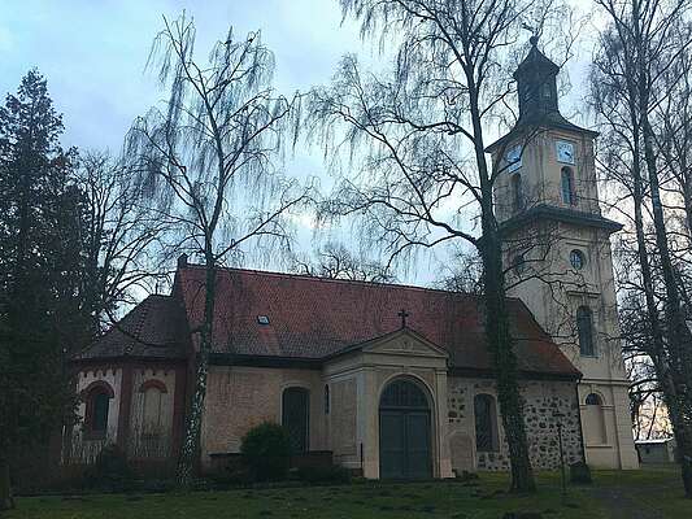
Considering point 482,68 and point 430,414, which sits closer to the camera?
point 482,68

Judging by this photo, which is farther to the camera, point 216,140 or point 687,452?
point 216,140

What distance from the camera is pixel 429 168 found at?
60.1 ft

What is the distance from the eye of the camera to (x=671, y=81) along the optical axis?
54.5ft

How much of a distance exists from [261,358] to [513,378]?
958cm

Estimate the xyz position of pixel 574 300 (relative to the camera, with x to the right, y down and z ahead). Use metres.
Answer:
(10.04, 1.80, 31.00)

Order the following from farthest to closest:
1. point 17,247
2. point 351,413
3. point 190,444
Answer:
point 351,413 → point 190,444 → point 17,247

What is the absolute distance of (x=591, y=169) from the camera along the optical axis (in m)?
19.6

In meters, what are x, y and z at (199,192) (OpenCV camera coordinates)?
(-3.97, -1.81, 19.49)

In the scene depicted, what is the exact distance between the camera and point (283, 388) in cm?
2458

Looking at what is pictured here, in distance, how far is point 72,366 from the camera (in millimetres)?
23394

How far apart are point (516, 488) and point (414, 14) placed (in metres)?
12.3

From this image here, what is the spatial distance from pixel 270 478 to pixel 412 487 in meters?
4.24

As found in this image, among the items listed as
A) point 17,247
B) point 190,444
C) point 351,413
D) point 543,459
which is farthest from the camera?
point 543,459

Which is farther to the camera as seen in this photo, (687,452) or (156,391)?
(156,391)

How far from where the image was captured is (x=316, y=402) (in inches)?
986

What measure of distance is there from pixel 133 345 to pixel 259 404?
178 inches

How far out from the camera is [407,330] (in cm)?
2391

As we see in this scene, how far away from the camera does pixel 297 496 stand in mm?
17023

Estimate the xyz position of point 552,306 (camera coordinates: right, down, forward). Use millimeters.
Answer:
(8889, 2041, 30422)

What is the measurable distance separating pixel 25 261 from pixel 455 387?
637 inches

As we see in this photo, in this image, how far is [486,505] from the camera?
15.0 m

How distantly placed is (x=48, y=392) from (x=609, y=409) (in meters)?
23.3
